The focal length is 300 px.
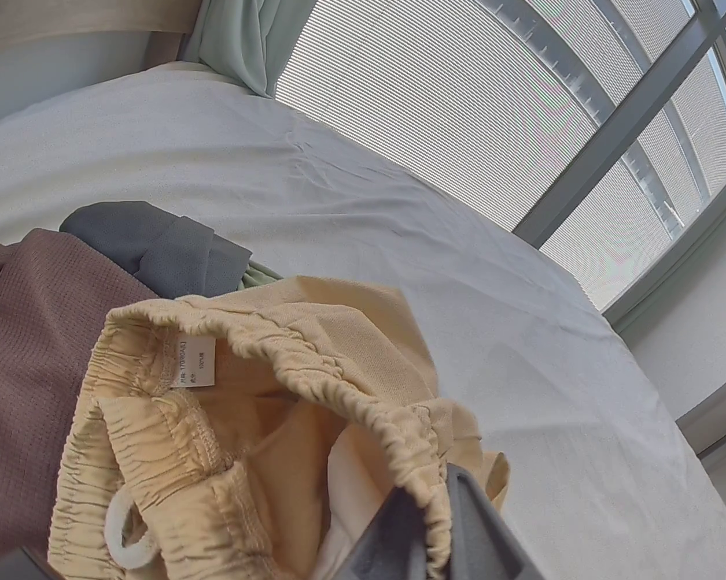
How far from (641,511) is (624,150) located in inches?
56.87

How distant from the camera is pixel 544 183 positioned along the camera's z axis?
123.8cm

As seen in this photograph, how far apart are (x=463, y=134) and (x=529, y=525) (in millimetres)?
1242

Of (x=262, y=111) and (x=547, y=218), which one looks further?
(x=547, y=218)

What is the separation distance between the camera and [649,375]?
51.73 inches

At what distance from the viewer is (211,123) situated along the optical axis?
0.501 metres

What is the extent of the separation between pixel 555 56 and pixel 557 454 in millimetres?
1375

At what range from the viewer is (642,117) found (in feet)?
2.808

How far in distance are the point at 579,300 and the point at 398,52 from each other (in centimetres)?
117.2

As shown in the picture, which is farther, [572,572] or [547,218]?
[547,218]

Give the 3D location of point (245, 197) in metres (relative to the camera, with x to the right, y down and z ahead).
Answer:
(-0.150, -0.117, 0.372)

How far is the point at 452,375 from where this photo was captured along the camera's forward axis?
0.317 meters

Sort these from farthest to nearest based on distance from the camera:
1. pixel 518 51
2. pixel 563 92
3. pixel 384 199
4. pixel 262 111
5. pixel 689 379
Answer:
pixel 689 379 → pixel 563 92 → pixel 518 51 → pixel 262 111 → pixel 384 199

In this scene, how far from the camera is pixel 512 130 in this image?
1.066 m

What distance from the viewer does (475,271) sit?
1.951ft

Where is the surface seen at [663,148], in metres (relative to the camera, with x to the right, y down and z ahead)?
(1.449, -0.776, 0.947)

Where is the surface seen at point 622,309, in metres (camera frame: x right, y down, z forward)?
(1.654, 0.099, 1.463)

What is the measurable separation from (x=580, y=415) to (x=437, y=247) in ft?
1.346

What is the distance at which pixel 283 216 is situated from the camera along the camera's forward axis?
0.376m

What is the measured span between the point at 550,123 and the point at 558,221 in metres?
0.462

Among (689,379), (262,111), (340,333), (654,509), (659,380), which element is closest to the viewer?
(340,333)

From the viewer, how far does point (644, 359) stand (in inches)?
54.00
